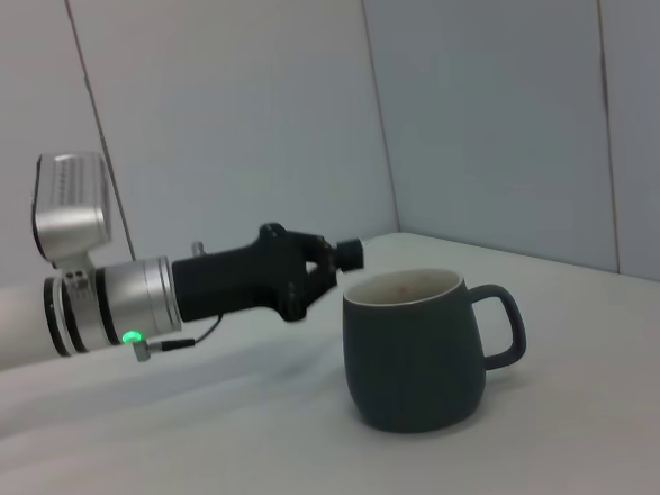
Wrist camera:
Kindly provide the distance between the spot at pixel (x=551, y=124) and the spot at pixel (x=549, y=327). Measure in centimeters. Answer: 23.3
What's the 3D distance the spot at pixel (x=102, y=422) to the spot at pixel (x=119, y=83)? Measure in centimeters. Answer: 46.1
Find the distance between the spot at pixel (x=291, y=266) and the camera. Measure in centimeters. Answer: 49.4
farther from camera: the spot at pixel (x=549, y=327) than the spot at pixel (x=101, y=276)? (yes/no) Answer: yes
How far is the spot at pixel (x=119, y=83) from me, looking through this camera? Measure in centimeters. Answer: 83.7
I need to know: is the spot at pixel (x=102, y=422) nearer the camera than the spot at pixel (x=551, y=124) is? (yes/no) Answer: yes
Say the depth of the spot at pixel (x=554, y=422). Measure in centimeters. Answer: 42.3
